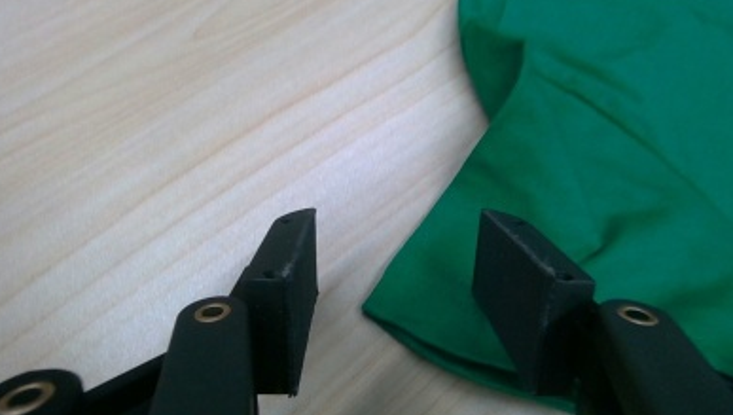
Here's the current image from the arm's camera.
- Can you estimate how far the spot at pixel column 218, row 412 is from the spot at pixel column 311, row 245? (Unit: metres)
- about 0.049m
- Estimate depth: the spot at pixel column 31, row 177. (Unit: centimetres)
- about 12.8cm
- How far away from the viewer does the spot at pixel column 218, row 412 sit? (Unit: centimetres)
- about 4.5cm
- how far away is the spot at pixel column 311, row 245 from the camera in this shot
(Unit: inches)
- about 3.6in
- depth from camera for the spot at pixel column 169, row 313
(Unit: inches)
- about 4.4in
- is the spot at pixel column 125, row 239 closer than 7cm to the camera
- nope
